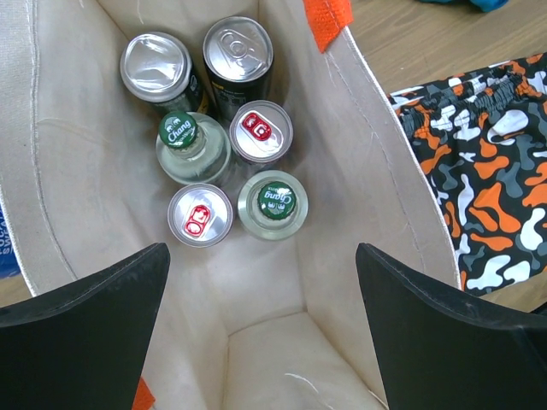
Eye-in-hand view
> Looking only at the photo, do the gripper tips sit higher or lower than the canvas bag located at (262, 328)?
higher
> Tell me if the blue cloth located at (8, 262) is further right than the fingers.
no
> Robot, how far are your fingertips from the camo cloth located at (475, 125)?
around 365 millimetres
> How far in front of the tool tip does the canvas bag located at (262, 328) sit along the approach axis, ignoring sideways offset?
around 44 millimetres
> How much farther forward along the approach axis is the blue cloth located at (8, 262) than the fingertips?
around 49 millimetres
